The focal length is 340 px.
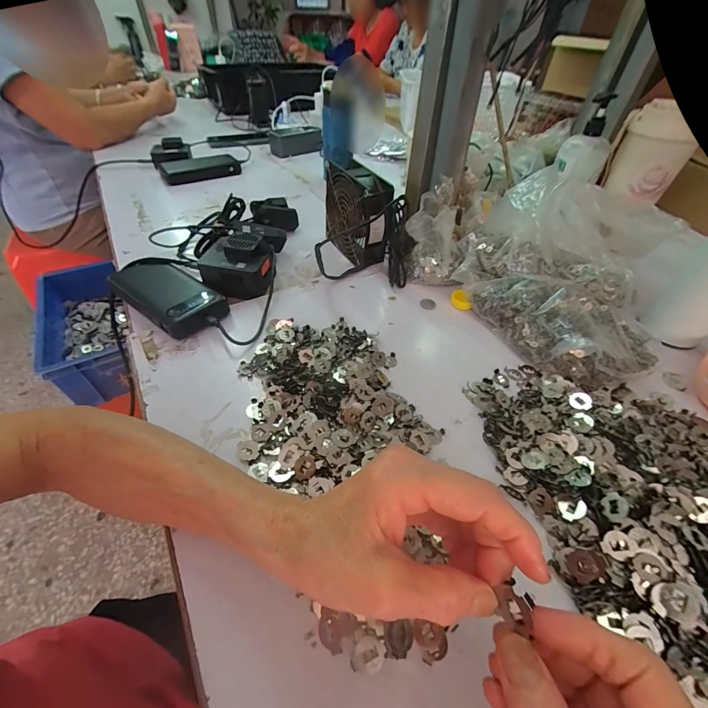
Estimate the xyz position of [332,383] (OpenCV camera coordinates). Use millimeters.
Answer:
(-20, 28, 314)

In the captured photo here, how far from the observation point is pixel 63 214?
0.971m

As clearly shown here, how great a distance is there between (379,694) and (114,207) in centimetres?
98.5

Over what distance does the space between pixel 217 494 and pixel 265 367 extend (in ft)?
0.529

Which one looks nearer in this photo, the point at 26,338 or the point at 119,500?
the point at 119,500

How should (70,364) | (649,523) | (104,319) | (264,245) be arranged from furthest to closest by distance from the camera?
(104,319)
(70,364)
(264,245)
(649,523)

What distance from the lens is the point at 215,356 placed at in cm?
35.8

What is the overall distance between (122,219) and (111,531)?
2.811 feet

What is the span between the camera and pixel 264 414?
297 millimetres

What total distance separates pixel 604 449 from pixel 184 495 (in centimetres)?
30.4

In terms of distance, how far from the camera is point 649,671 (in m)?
0.123

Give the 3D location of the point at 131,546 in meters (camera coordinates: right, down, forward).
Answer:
(-0.620, 0.536, 0.934)

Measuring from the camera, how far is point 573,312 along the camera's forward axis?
1.200ft

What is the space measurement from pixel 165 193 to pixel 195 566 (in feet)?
2.494

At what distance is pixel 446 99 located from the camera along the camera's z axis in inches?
15.50

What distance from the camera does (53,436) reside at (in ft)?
0.744

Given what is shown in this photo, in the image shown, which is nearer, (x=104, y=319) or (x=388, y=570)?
(x=388, y=570)

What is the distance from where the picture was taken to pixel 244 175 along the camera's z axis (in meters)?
0.770

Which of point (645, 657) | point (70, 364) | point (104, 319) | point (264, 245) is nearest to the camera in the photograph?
point (645, 657)

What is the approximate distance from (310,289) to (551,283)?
0.290m

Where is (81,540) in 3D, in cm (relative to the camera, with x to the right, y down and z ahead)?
(-76.9, 52.6, 94.4)

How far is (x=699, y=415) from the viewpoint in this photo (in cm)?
32.6
